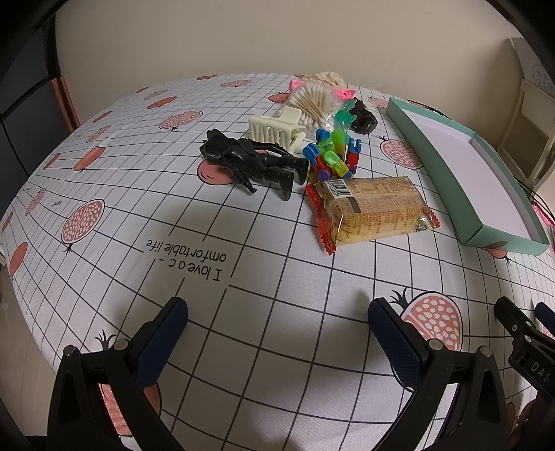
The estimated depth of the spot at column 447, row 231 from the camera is 14.4 cm.
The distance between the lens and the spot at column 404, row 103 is 27.2 cm.
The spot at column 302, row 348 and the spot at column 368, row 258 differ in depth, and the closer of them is the spot at column 302, row 348.
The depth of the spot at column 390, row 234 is 13.7 cm.
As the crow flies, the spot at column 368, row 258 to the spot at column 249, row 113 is 25.5 cm.
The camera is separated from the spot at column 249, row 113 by 26.6 cm.
